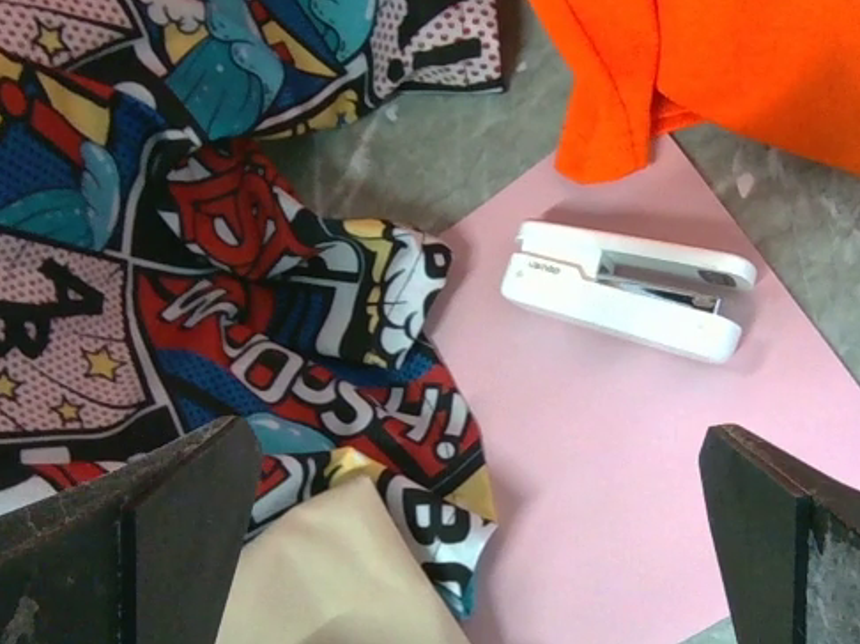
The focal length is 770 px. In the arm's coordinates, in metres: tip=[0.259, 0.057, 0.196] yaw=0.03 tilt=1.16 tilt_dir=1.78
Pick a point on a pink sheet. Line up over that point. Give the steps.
Pink sheet: pixel (597, 407)
Going straight down, the gripper lands at: (668, 499)
Offset right in the image ≈ -0.030 m
Offset up in the image ≈ 0.040 m
Image right, in the arm's axes = (cos(yaw), sin(yaw)) = (cos(0.03), sin(0.03)) = (1.000, 0.030)
Image up, in the arm's axes = (-sin(yaw), cos(yaw)) = (-0.030, 1.000)
Move = offset right × image right + offset up × image up = -0.030 × (1.000, 0.030) + 0.040 × (-0.030, 1.000) = (-0.031, 0.039) m
New position = tip + move = (0.259, 0.057) + (-0.031, 0.039) = (0.228, 0.096) m
Length of the move = √((-0.031)² + 0.039²) = 0.050 m
Already lined up (within 0.02 m)? 0.050 ≥ 0.02, so no
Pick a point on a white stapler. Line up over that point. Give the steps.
White stapler: pixel (597, 278)
Going straight down, the gripper lands at: (668, 499)
Offset right in the image ≈ -0.020 m
Offset up in the image ≈ 0.090 m
Image right, in the arm's axes = (cos(yaw), sin(yaw)) = (cos(0.03), sin(0.03)) = (1.000, 0.030)
Image up, in the arm's axes = (-sin(yaw), cos(yaw)) = (-0.030, 1.000)
Move = offset right × image right + offset up × image up = -0.020 × (1.000, 0.030) + 0.090 × (-0.030, 1.000) = (-0.023, 0.089) m
New position = tip + move = (0.259, 0.057) + (-0.023, 0.089) = (0.236, 0.146) m
Length of the move = √((-0.023)² + 0.089²) = 0.092 m
Already lined up (within 0.02 m)? 0.092 ≥ 0.02, so no
